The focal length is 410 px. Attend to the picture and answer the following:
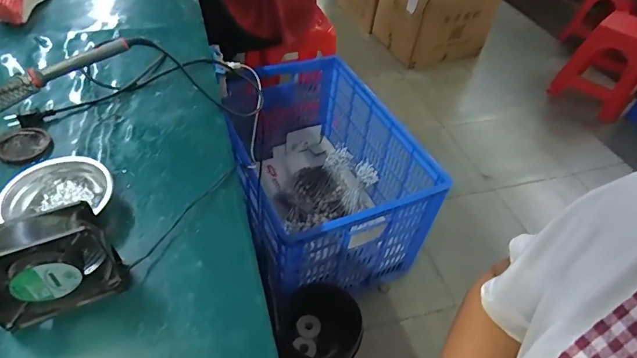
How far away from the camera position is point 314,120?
1.603 meters

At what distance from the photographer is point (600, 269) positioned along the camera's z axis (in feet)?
0.814

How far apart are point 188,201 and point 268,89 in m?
0.944

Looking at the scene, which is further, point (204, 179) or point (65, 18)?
point (65, 18)

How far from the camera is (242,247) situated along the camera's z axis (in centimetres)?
51.0

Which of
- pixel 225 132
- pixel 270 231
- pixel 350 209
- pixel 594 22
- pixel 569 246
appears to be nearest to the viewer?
pixel 569 246

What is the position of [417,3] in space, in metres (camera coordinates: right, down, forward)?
(0.485, -0.866, 2.027)

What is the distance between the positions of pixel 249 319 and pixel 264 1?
1.066m

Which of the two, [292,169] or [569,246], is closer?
[569,246]

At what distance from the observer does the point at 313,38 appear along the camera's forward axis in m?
1.501

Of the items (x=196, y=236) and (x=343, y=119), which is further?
(x=343, y=119)

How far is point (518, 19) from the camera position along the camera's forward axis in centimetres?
238.9

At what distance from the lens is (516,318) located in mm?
379

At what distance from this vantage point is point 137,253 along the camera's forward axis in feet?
1.659

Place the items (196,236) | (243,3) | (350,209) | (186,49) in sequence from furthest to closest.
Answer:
1. (350,209)
2. (243,3)
3. (186,49)
4. (196,236)

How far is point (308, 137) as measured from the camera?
1609 millimetres

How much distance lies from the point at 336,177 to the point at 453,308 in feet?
1.885

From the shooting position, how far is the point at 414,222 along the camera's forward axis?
113.6 cm

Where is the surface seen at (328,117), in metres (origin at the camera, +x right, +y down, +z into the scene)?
(0.037, -0.238, 1.583)

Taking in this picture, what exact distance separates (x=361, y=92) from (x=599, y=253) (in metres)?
1.117

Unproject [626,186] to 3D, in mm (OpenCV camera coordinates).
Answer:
(189, 4, 252)

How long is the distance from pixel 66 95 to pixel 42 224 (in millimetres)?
384

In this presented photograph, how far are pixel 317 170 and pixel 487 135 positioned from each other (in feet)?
2.484
